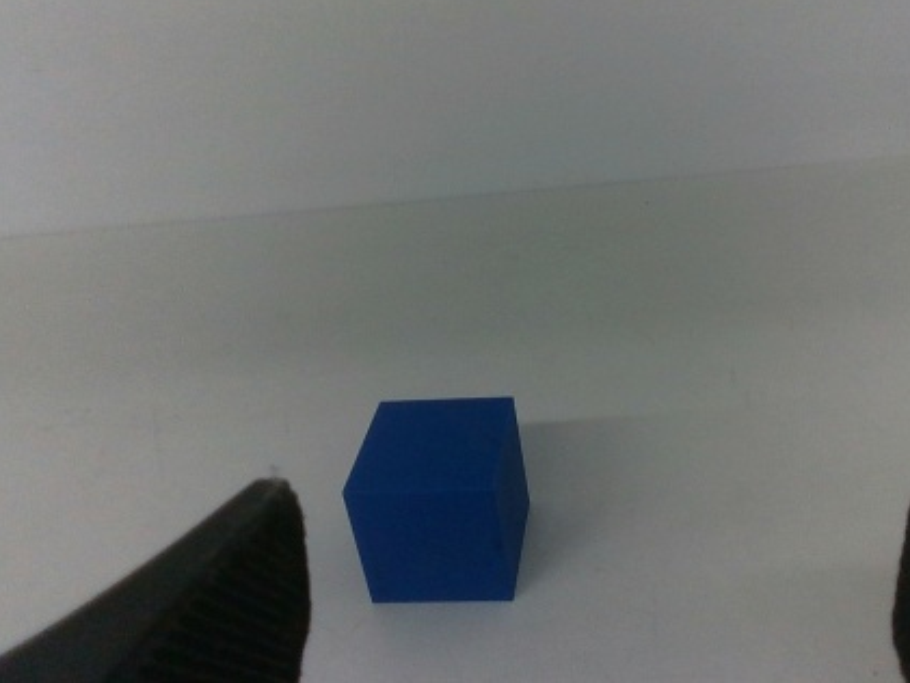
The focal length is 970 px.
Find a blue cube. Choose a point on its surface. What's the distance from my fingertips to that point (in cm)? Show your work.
Where the fingertips would meet: at (597, 562), depth: about 11.9 cm
Blue cube: at (437, 478), depth: about 31.1 cm
Ahead = object depth - fingertip depth = 31.1 - 11.9 = 19.2 cm
Right of the fingertips: about -3.9 cm
Down from the fingertips: about 2.5 cm
Distance = sqrt(ahead^2 + right^2 + down^2) = sqrt(19.2^2 + (-3.9)^2 + 2.5^2) = 19.8 cm
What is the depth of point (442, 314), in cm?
51.4
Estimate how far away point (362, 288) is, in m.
0.551
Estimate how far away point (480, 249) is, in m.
0.578
